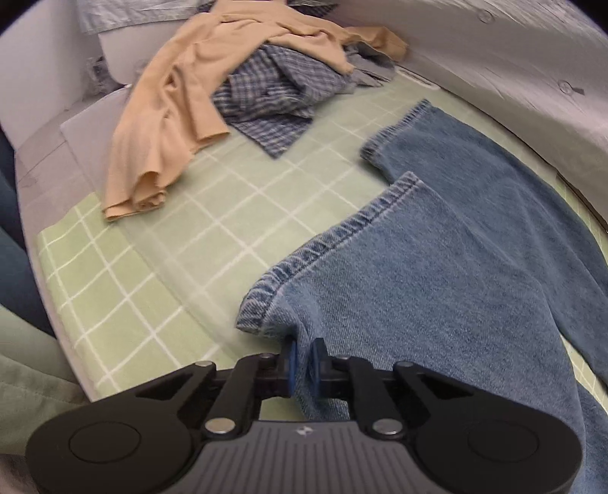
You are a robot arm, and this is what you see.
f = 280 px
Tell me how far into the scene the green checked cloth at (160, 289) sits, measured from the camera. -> 0.187 meters
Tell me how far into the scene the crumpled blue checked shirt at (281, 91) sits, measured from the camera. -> 0.264 meters
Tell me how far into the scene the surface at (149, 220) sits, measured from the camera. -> 0.211 meters
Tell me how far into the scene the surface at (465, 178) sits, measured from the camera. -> 0.272 meters
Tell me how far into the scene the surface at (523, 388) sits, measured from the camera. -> 0.162 meters
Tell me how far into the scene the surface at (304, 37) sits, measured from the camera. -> 0.288 meters
